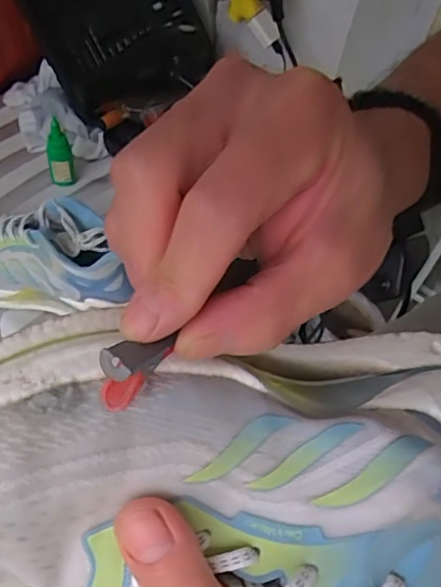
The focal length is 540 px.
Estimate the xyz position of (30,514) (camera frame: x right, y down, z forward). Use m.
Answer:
(-0.062, 0.073, 0.164)

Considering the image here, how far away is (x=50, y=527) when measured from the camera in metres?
0.17

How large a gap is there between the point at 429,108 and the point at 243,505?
230 mm

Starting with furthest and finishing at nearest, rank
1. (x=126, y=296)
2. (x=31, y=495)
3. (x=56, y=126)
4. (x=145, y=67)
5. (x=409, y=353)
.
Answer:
(x=145, y=67)
(x=56, y=126)
(x=126, y=296)
(x=409, y=353)
(x=31, y=495)

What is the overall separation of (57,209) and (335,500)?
0.53 m

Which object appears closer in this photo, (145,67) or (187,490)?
(187,490)

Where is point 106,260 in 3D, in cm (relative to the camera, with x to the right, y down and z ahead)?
(-13.1, -3.3, 60.3)

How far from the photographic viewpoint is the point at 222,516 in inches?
7.61

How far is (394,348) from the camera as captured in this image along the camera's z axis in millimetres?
266

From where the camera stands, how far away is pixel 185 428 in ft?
0.60

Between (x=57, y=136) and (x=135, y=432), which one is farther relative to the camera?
(x=57, y=136)

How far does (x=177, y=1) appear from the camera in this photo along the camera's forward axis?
3.259ft

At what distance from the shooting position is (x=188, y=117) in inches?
7.24

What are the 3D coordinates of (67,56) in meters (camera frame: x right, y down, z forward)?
(-0.264, -0.392, 0.941)

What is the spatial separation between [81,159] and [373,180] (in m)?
0.74

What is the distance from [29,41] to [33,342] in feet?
3.12

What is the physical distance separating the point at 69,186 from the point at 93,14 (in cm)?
29.6

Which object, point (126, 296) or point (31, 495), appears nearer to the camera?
point (31, 495)

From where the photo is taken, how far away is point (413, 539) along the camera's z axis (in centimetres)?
19.2

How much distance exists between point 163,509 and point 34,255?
50.1 centimetres

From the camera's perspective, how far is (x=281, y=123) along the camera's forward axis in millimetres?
175

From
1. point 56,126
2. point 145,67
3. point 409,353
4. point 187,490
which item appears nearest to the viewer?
point 187,490

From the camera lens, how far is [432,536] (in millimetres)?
193
